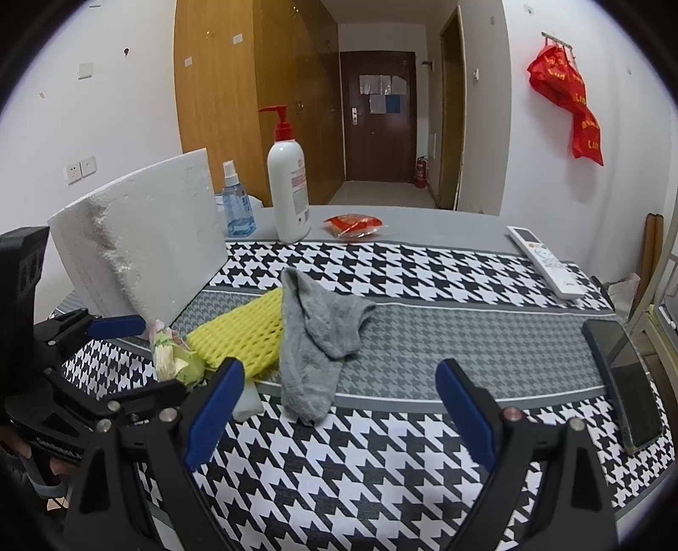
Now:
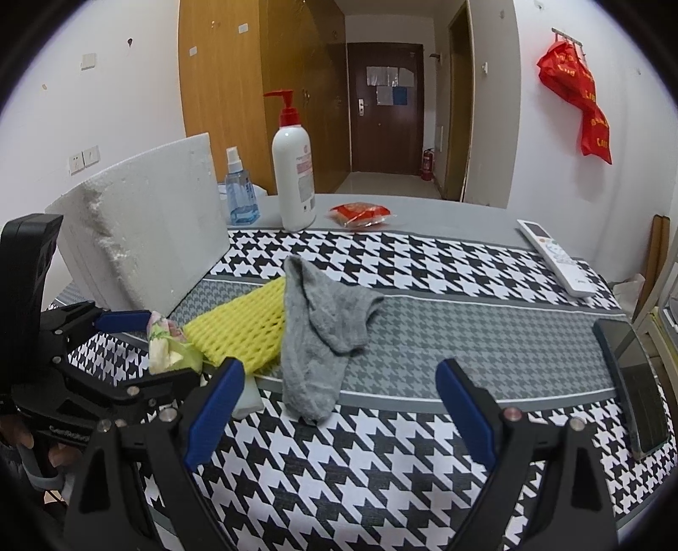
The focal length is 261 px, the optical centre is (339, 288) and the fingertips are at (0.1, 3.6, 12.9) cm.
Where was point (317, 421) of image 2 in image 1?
[314, 421]
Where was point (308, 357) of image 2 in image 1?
[305, 362]
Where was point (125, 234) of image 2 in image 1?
[128, 247]
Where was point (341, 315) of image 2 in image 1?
[335, 322]
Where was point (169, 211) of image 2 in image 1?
[170, 225]
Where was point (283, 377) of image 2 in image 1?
[281, 382]
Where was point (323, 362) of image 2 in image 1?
[319, 367]
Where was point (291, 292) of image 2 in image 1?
[288, 302]
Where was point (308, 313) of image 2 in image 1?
[304, 321]
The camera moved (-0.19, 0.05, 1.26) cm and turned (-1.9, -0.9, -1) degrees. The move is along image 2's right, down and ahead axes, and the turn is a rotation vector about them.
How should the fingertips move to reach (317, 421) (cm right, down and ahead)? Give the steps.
In image 1: (314, 421)
Lens distortion: too large to triangulate
Depth ≈ 14.7 cm
Right of the camera ≈ -1.4 cm
Down from the camera ≈ 8.3 cm
From the fingertips = (right, down, depth) - fingertips = (-1.4, 8.3, 14.7) - (0.1, 3.6, 12.9) = (-1.5, 4.7, 1.8) cm
If I closed now, would that point be between the fingertips? no
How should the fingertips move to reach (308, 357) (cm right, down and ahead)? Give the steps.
In image 1: (305, 362)
Lens distortion: small
Corrected for the turn = (305, 362) rotated by (1.9, 0.9, 1) degrees = (308, 352)
Parallax in y = 352 - 357 = -5 px, too small to triangulate
Depth ≈ 16.6 cm
Right of the camera = (x - centre x) × depth / focal length = (308 - 339) × 16.6 / 261 = -2.0 cm
Down from the camera = (y - centre y) × depth / focal length = (357 - 288) × 16.6 / 261 = 4.4 cm
From the fingertips = (right, down, depth) - fingertips = (-2.0, 4.4, 16.6) - (0.1, 3.6, 12.9) = (-2.1, 0.8, 3.7) cm
If I closed now, would that point be between the fingertips? no
